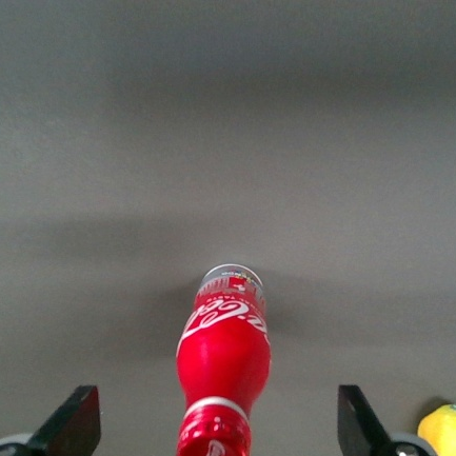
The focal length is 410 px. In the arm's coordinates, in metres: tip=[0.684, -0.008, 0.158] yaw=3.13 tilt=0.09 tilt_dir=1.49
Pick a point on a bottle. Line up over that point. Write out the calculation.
Bottle: pixel (222, 359)
Going straight down, the gripper lands at: (217, 366)
Gap right in the picture ≈ 0.002 m
Gap up in the picture ≈ -0.001 m
Picture right, in the arm's axes = (cos(yaw), sin(yaw)) = (cos(3.13), sin(3.13)) = (-1.000, 0.012)
Picture up, in the arm's axes = (-sin(yaw), cos(yaw)) = (-0.012, -1.000)
Move = gap right × picture right + gap up × picture up = 0.002 × (-1.000, 0.012) + (-0.001) × (-0.012, -1.000) = (-0.002, 0.001) m
Target = tip + move = (0.684, -0.008) + (-0.002, 0.001) = (0.682, -0.007) m
Distance to move = √((-0.002)² + 0.001²) = 0.002 m
Lined up to begin with (within 0.02 m)? 0.002 < 0.02, so yes
